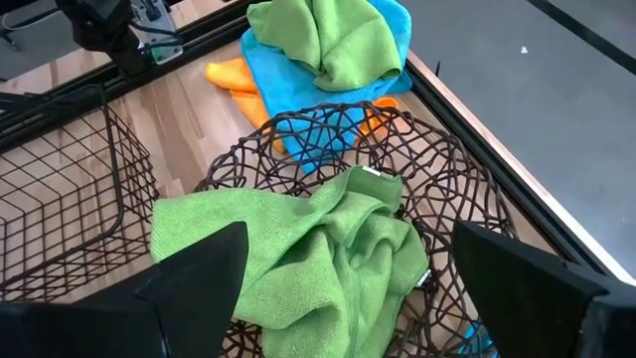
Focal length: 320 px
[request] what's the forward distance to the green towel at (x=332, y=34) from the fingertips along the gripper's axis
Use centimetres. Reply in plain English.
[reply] Around 41.9 cm forward.
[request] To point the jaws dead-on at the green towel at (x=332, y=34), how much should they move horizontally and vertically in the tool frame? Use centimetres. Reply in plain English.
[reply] Shift 0.1 cm right and 9.0 cm up.
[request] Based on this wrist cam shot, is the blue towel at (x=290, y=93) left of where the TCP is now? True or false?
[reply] true
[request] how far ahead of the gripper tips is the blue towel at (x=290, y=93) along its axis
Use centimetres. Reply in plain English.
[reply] Roughly 39.0 cm.
